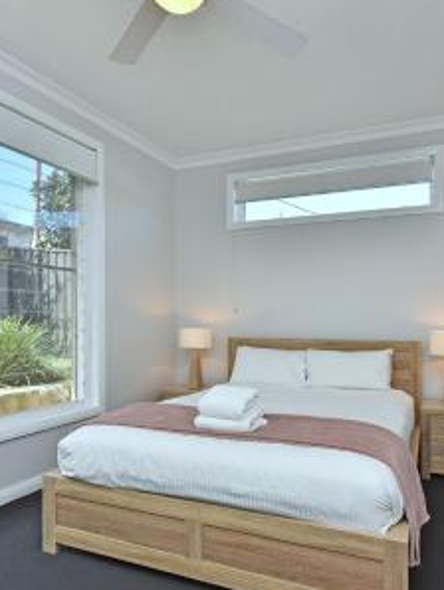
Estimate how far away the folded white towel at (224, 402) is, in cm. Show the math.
Edges: (199, 397), (255, 403)
Real size ≈ 28.4 cm
Size in the image = √((255 − 199)² + (403 − 397)²) = 56 px
Focal length ≈ 460 px
Distance = focal length × real size ÷ size in the image = 460 × 28.4 ÷ 56 = 233.3 cm
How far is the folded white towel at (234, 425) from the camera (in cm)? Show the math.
Edges: (195, 426), (266, 418)
Real size ≈ 35.8 cm
Size in the image = √((266 − 195)² + (426 − 418)²) = 71 px
Distance = focal length × real size ÷ size in the image = 460 × 35.8 ÷ 71 = 231.9 cm
